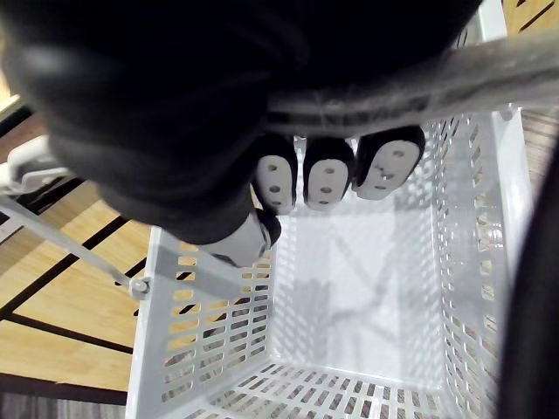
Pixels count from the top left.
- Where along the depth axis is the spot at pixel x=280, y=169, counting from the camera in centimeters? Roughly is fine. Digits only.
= 9
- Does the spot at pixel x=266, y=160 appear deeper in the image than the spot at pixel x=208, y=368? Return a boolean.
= False
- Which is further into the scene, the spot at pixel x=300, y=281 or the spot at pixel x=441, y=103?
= spot at pixel x=300, y=281
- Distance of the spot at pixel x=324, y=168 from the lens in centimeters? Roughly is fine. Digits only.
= 9
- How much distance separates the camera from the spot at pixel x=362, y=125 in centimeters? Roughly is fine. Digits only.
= 7
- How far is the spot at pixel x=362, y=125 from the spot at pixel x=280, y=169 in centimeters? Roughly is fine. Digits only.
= 3
